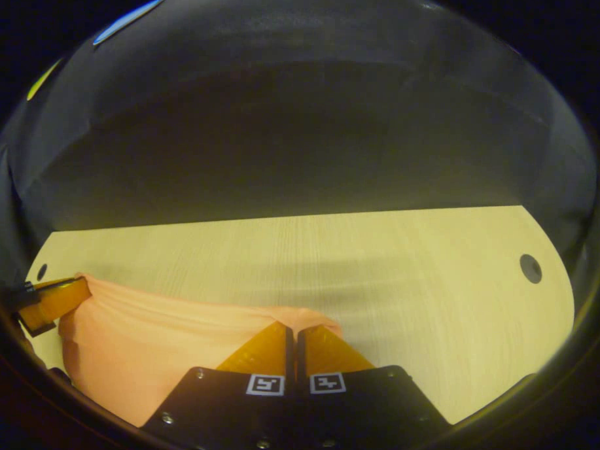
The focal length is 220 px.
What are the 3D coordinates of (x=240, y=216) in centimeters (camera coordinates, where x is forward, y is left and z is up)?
(29.3, 8.6, 1.5)

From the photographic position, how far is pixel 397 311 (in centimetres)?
16.8

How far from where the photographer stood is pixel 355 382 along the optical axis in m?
0.058

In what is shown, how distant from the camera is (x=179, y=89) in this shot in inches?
5.59

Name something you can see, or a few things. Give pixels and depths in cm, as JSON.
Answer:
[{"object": "shirt", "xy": [149, 341], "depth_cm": 14.8}, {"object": "desk", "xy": [398, 282], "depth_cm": 19.4}]

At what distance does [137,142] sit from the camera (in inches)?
7.27

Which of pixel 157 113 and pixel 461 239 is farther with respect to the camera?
pixel 461 239

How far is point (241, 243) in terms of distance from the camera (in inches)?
10.35

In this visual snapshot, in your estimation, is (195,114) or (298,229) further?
(298,229)

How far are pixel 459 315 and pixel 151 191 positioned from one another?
427mm

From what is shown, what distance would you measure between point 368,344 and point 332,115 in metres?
0.241

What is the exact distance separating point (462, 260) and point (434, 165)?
13.8cm

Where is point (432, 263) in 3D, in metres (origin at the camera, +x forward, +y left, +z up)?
(0.205, -0.154, -0.050)

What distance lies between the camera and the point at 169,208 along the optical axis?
277mm

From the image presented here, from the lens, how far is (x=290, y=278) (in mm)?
214

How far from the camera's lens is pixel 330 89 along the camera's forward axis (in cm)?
15.4

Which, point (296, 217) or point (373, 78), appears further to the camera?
point (296, 217)

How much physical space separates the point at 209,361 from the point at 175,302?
0.276 ft
